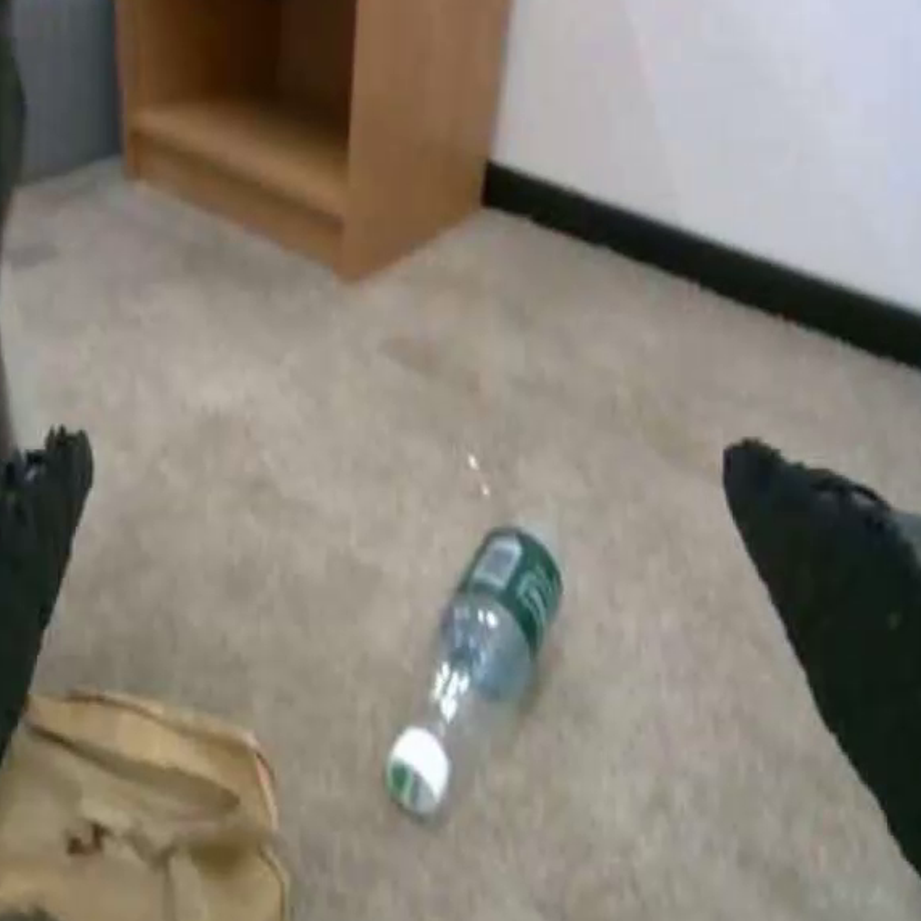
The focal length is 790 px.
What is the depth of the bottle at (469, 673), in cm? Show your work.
Actual size ≈ 5.8 cm
Opposite edges: (434, 659), (525, 695)
Apparent size = sqrt((525 - 434)^2 + (695 - 659)^2) = 98 px
Depth = focal length * actual size / apparent size = 790 * 5.8 / 98 = 46.8 cm
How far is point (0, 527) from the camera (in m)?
0.099
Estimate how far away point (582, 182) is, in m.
1.036
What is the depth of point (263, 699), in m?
0.481
